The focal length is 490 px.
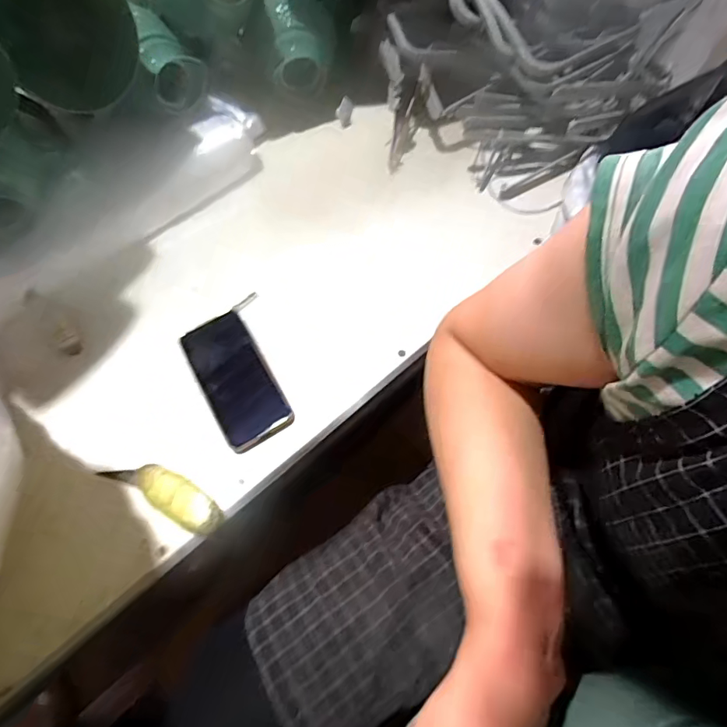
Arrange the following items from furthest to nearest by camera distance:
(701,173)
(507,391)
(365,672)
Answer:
(365,672) > (507,391) > (701,173)

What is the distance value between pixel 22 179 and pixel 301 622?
0.56m

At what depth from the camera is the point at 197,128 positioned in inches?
26.06

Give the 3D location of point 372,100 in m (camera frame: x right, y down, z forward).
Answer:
(0.015, -0.438, 0.761)

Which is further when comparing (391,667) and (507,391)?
(391,667)

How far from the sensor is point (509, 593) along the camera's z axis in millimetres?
274

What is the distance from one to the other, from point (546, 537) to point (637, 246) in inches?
7.25

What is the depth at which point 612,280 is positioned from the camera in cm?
21.7

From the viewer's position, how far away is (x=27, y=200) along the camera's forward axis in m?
0.56

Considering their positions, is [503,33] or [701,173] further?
[503,33]

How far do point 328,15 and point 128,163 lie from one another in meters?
0.35

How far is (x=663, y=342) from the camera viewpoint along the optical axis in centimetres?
19.8

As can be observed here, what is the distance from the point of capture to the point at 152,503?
511 millimetres

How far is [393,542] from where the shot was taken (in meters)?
0.47

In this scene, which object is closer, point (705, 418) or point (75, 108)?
point (705, 418)

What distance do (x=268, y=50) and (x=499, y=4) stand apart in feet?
1.08

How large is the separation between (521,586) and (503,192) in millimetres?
530

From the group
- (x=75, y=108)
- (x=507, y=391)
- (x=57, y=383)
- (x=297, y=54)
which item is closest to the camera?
(x=507, y=391)

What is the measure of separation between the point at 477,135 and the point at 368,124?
0.630 feet

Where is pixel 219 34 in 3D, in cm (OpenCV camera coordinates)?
(-20.4, -46.8, 64.7)

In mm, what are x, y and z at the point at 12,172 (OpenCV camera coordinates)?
(-401, -222, 543)

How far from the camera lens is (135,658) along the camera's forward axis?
3.003ft

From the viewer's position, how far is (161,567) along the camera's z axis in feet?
1.66
